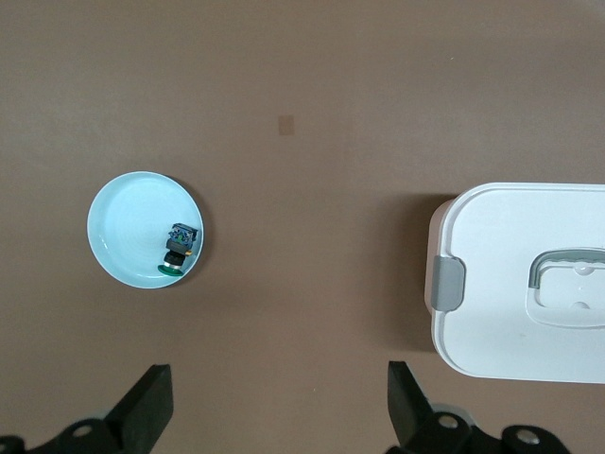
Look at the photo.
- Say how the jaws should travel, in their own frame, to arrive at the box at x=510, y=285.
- 9.9 inches to the right, 1.0 inches down, 10.3 inches forward
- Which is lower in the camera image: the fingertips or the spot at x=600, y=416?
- the spot at x=600, y=416
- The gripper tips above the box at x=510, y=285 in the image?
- no
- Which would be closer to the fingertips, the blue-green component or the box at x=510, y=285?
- the box
